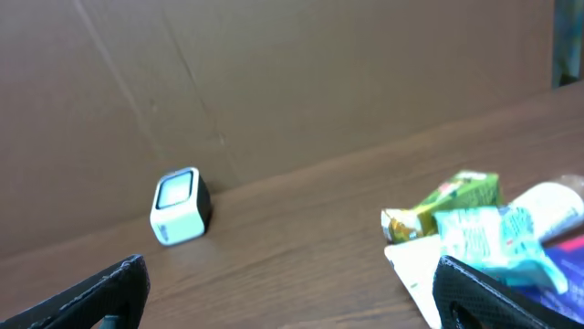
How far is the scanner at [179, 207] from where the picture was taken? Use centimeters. Approximately 51.2 centimeters.
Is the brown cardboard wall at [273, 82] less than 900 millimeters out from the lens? Yes.
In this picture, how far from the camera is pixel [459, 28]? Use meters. Approximately 0.527 meters.
